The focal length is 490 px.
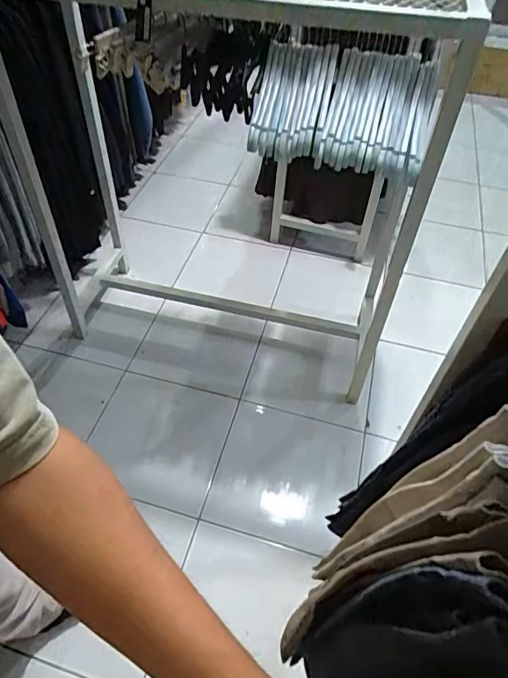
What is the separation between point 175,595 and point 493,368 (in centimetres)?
44.0

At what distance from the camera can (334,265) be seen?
2117 millimetres

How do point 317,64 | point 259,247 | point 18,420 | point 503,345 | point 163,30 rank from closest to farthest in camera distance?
point 18,420, point 503,345, point 317,64, point 163,30, point 259,247

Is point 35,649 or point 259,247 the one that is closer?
point 35,649

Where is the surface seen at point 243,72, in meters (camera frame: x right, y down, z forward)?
(-0.021, -0.507, 0.919)

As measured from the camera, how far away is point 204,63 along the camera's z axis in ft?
3.09

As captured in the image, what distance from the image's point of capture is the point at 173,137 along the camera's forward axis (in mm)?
2490

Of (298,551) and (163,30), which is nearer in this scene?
(163,30)

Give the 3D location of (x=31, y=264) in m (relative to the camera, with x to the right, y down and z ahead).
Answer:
(-0.745, -0.250, 1.606)

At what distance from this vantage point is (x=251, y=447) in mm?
1546

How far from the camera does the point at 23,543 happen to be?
12.76 inches

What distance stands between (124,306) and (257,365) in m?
0.54

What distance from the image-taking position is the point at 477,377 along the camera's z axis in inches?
23.61

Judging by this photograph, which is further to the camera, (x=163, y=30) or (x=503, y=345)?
(x=163, y=30)

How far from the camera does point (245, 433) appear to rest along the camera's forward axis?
1564 millimetres

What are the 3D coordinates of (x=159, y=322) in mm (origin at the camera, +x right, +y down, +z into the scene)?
(-345, -61, 1775)

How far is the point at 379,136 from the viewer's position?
1.17 metres

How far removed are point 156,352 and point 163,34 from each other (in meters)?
0.97

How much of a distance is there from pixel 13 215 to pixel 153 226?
0.83m

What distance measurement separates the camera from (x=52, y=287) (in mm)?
1650

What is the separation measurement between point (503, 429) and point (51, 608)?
103.2 cm

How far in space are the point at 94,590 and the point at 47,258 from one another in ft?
4.64

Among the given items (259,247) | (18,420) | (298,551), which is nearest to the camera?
(18,420)
